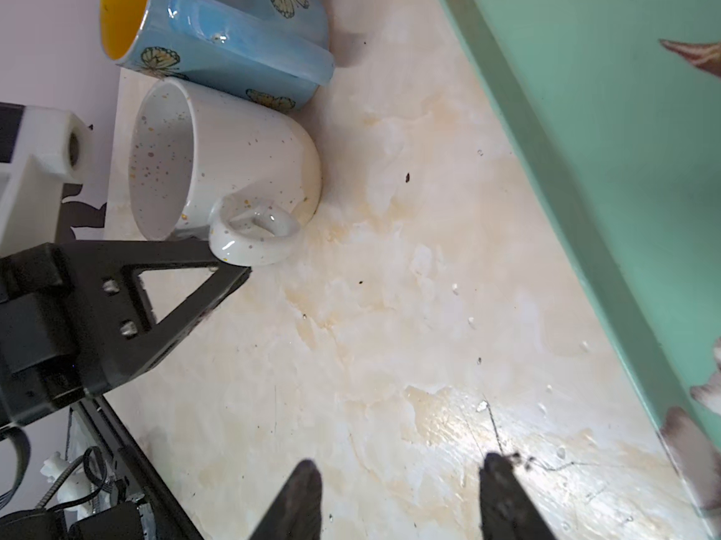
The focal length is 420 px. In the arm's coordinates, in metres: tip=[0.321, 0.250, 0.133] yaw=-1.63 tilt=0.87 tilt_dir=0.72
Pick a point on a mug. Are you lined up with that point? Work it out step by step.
Mug: pixel (225, 178)
Going straight down, the gripper lands at: (564, 383)
Offset right in the image ≈ -0.141 m
Offset up in the image ≈ 0.092 m
Image right, in the arm's axes = (cos(yaw), sin(yaw)) = (cos(-1.63), sin(-1.63)) = (-0.059, -0.998)
Image up, in the arm's axes = (-sin(yaw), cos(yaw)) = (0.998, -0.059)
Move = offset right · image right + offset up · image up = -0.141 · (-0.059, -0.998) + 0.092 · (0.998, -0.059) = (0.100, 0.135) m
Target = tip + move = (0.321, 0.250) + (0.100, 0.135) = (0.421, 0.385) m
Distance to move = √(0.100² + 0.135²) = 0.168 m
Lined up (within 0.02 m)? 0.168 ≥ 0.02, so no
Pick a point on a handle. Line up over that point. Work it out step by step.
Handle: pixel (204, 18)
Going straight down, the gripper lands at: (564, 383)
Offset right in the image ≈ -0.127 m
Offset up in the image ≈ 0.160 m
Image right, in the arm's axes = (cos(yaw), sin(yaw)) = (cos(-1.63), sin(-1.63)) = (-0.059, -0.998)
Image up, in the arm's axes = (-sin(yaw), cos(yaw)) = (0.998, -0.059)
Move = offset right · image right + offset up · image up = -0.127 · (-0.059, -0.998) + 0.160 · (0.998, -0.059) = (0.167, 0.117) m
Target = tip + move = (0.321, 0.250) + (0.167, 0.117) = (0.488, 0.367) m
Distance to move = √(0.167² + 0.117²) = 0.204 m
Lined up before the move (within 0.02 m)? 0.204 ≥ 0.02, so no
